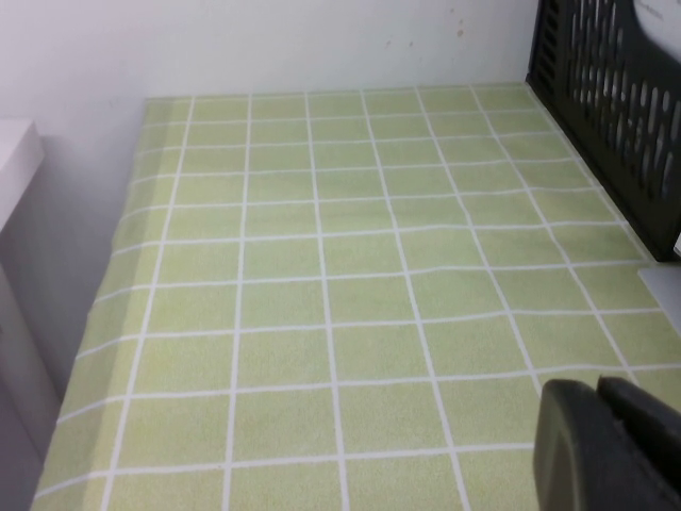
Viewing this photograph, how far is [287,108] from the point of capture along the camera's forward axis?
54.0 cm

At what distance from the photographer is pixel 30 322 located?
68.4 centimetres

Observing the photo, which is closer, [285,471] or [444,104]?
[285,471]

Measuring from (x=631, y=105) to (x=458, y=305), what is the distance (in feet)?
0.585

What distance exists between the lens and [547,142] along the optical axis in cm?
49.3

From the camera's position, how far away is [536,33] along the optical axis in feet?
1.785

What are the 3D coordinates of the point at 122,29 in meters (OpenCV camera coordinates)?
(-0.173, -0.183, 0.515)

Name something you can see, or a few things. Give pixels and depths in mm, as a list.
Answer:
- holder (628, 106): 411 mm

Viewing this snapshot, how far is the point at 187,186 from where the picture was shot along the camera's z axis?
44.4cm

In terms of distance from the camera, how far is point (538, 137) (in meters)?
0.498

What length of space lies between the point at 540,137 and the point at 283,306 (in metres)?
0.266

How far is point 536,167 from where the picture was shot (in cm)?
46.4

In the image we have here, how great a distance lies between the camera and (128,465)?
26.9cm

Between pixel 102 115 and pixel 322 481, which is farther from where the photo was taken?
pixel 102 115

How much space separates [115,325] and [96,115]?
11.22 inches

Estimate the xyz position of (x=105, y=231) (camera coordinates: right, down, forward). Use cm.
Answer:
(-22.7, -2.9, 62.4)

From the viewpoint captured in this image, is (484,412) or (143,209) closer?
(484,412)

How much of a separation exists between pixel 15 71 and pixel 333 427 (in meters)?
0.419
